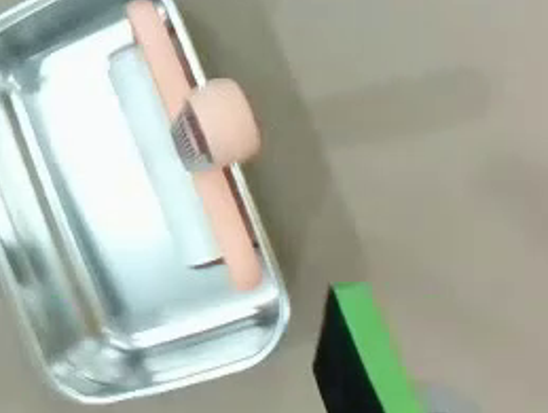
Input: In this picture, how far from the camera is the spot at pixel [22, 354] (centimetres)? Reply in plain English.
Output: The spot at pixel [22, 354] sits 42.0 centimetres from the camera.
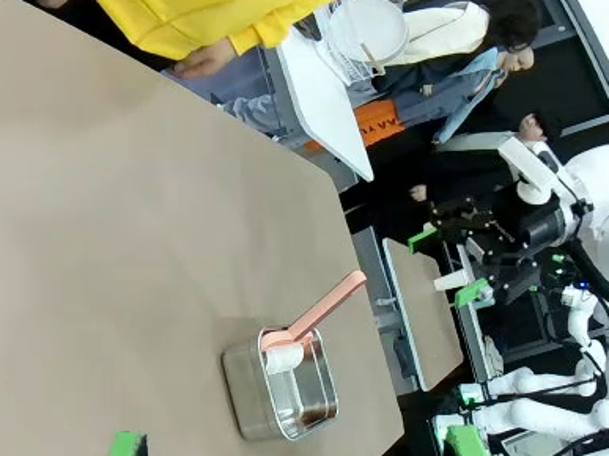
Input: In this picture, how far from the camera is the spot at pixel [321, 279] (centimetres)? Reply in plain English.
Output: The spot at pixel [321, 279] sits 98.2 centimetres from the camera.
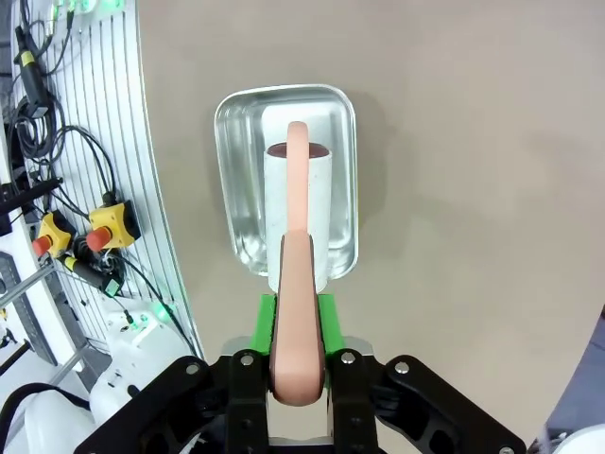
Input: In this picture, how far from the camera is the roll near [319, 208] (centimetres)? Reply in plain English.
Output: The roll near [319, 208] sits 21.8 centimetres from the camera.
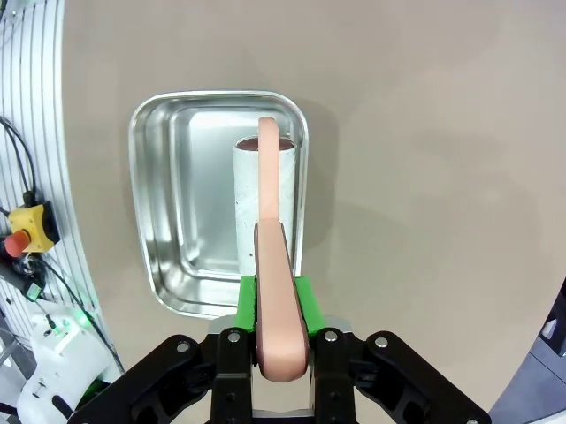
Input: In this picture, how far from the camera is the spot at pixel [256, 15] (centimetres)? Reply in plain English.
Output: The spot at pixel [256, 15] sits 22.4 centimetres from the camera.
